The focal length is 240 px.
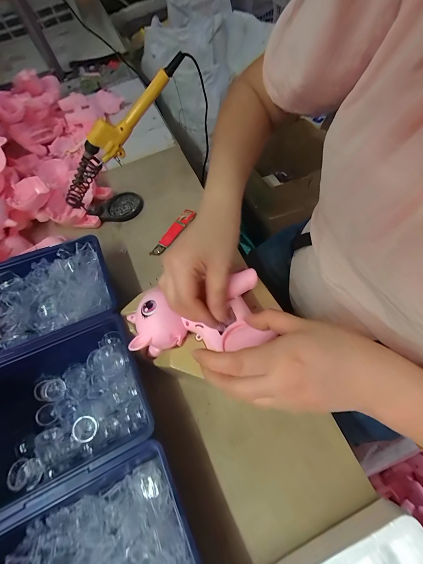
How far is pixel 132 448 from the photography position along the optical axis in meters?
0.222

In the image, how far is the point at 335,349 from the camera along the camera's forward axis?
0.570 feet

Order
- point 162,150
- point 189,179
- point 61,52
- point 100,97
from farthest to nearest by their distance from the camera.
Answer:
1. point 61,52
2. point 100,97
3. point 162,150
4. point 189,179

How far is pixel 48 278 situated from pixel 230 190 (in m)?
0.282

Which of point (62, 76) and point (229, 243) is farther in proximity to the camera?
point (62, 76)

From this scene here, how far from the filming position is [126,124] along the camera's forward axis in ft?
1.143

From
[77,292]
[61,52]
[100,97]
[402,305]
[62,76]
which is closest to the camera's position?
[402,305]

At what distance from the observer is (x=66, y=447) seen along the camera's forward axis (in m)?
0.249

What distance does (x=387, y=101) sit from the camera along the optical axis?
189 mm

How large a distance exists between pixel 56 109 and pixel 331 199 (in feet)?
2.268

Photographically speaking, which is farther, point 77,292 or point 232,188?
point 77,292

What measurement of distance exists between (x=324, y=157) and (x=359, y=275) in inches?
5.47

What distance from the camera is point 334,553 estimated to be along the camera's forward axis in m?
0.186

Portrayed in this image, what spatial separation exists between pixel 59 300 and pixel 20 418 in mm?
172

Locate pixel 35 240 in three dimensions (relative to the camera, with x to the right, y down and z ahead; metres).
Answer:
(-0.344, -0.081, 0.466)

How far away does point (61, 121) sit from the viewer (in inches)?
21.94

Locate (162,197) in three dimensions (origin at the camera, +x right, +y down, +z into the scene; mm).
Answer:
(-97, -167, 471)

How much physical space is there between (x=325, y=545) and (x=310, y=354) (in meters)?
0.174

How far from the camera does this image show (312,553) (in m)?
0.200

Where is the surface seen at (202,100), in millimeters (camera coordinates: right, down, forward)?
(-27, -560, 732)

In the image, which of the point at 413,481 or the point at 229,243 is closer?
the point at 229,243

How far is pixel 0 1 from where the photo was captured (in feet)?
2.475

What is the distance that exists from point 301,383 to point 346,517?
16.5 cm
